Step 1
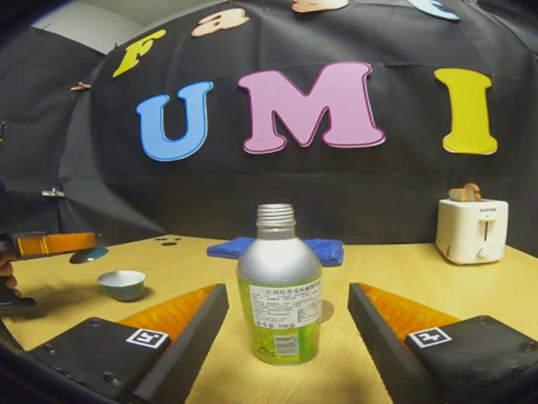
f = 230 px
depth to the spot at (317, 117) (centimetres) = 53.1
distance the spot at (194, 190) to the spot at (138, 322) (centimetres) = 64.8
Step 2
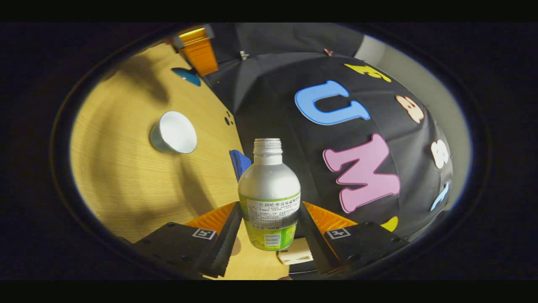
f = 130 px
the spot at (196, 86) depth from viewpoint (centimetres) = 30.7
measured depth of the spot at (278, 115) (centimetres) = 56.1
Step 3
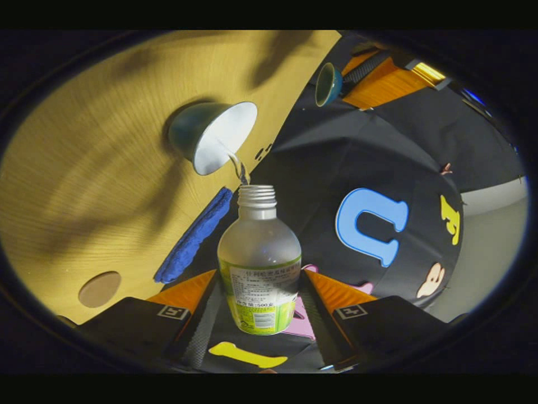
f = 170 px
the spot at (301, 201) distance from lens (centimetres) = 58.0
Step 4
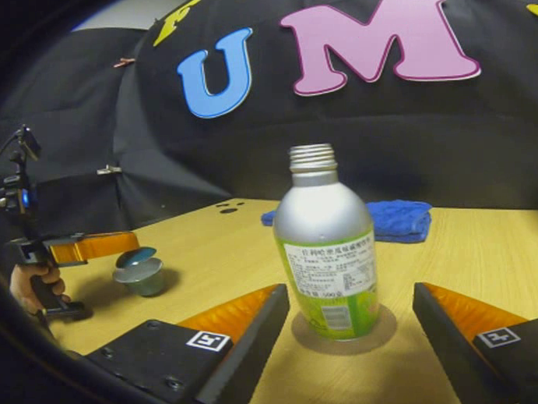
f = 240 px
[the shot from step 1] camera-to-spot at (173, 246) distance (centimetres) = 65.1
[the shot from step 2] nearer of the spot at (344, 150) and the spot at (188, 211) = spot at (188, 211)
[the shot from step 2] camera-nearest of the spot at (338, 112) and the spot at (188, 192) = spot at (188, 192)
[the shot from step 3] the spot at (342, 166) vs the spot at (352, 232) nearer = spot at (352, 232)
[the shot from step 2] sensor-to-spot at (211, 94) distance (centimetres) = 43.3
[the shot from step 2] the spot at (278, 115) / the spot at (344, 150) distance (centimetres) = 34.2
